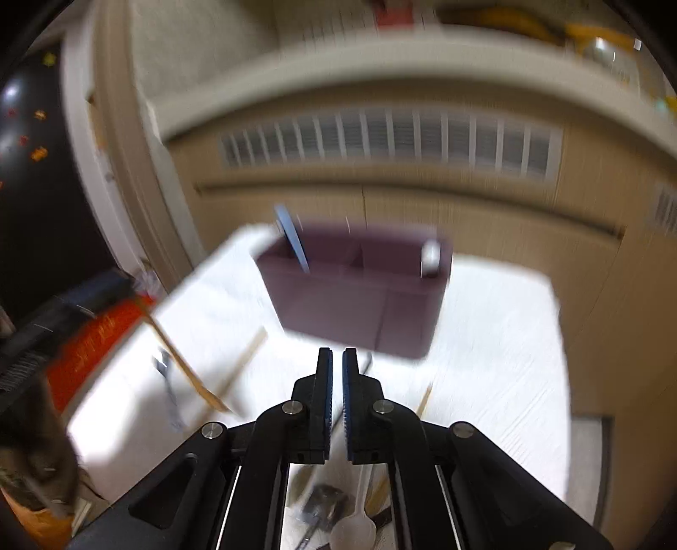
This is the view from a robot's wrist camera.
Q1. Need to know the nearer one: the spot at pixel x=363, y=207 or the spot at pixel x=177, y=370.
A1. the spot at pixel x=177, y=370

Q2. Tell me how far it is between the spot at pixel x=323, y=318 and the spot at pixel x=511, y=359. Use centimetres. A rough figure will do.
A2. 22 cm

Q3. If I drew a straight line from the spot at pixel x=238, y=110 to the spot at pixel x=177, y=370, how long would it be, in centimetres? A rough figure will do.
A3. 45 cm

